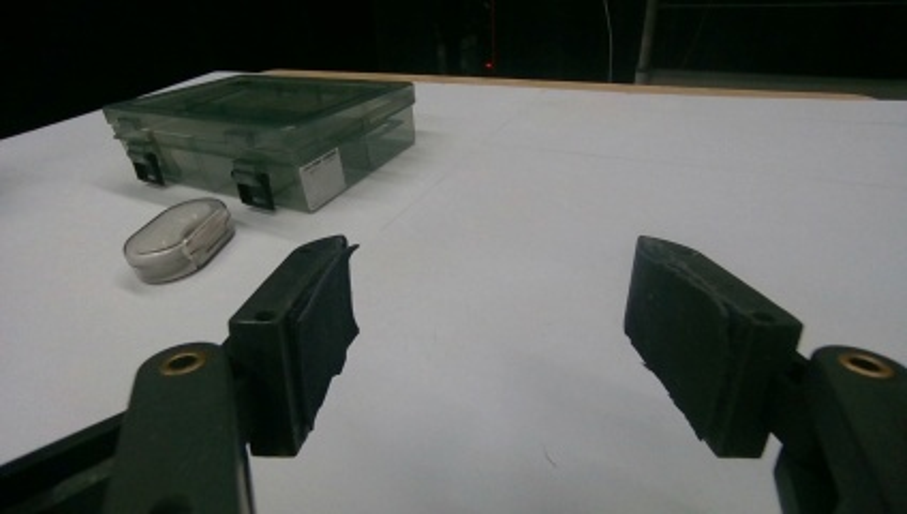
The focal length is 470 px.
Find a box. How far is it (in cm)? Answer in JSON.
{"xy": [268, 140], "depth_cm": 26.8}
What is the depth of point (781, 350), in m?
0.07
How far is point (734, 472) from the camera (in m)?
0.14
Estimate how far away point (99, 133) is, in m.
0.48
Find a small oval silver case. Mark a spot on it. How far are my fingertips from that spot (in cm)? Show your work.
Where the fingertips would meet: at (489, 284), depth ≈ 11.2 cm
Small oval silver case: at (174, 245), depth ≈ 23.9 cm
Forward = object depth - fingertip depth = 23.9 - 11.2 = 12.7 cm
Right of the fingertips ≈ -15.3 cm
Down from the fingertips ≈ -1.2 cm
Total distance = sqrt(forward^2 + right^2 + down^2) = sqrt(12.7^2 + (-15.3)^2 + (-1.2)^2) = 19.9 cm
